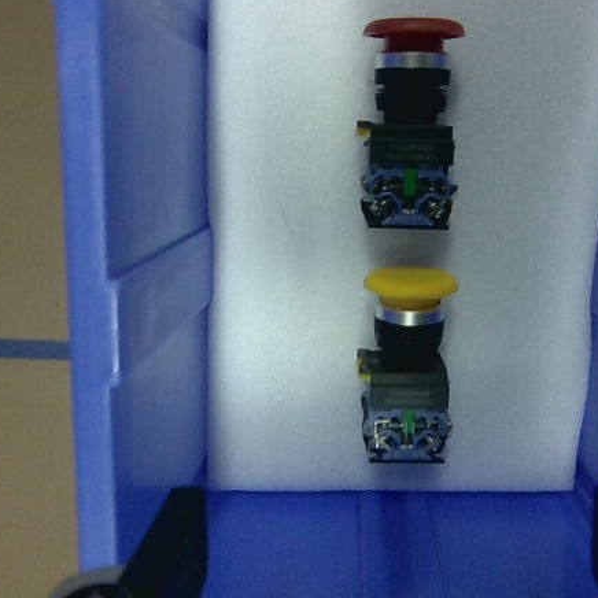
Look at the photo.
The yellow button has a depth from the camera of 252 millimeters.
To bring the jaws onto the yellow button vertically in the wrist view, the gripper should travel 40 millimeters up.
